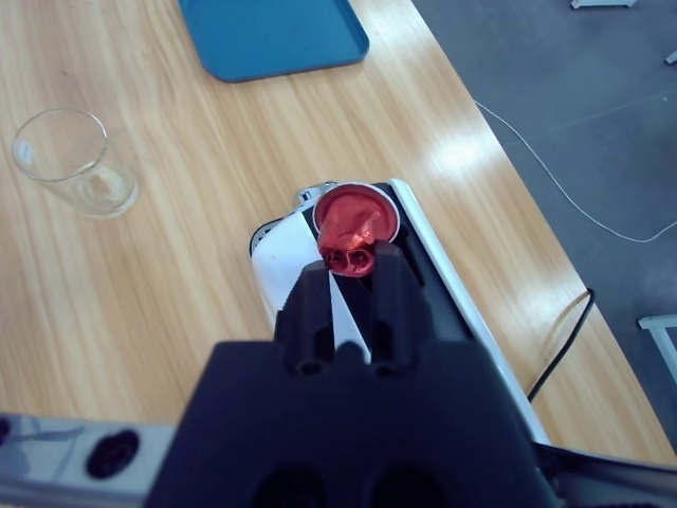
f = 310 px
the point at x=598, y=245 to the white coffee machine at x=277, y=264 dist (m) = 1.82
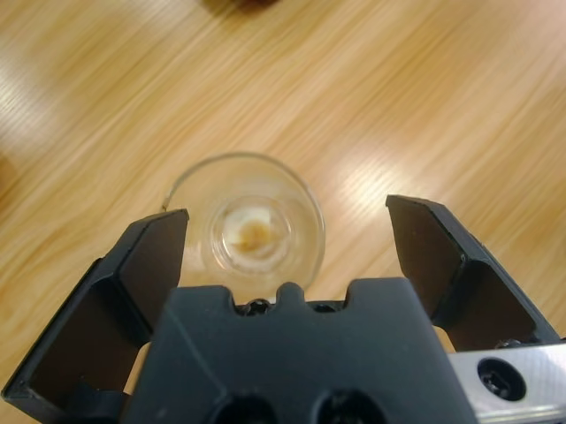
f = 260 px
the point at x=166, y=71 to the point at x=302, y=116 dist (m) = 0.10
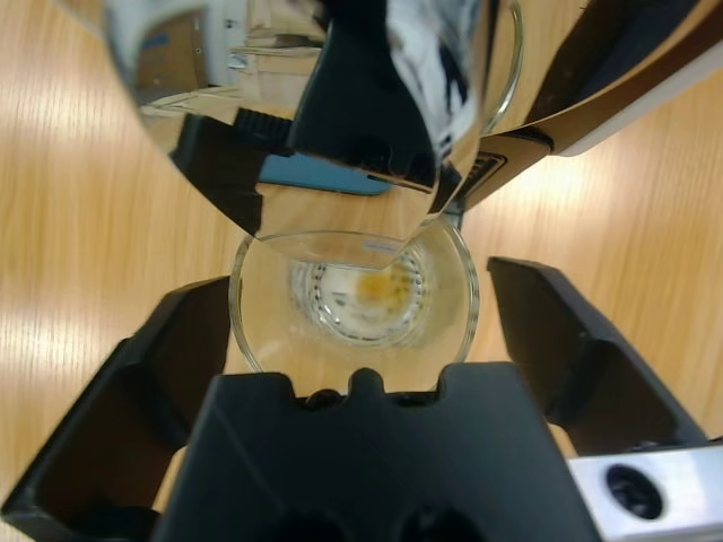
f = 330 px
the point at x=121, y=272 to the point at x=103, y=163 dist (m) = 0.07
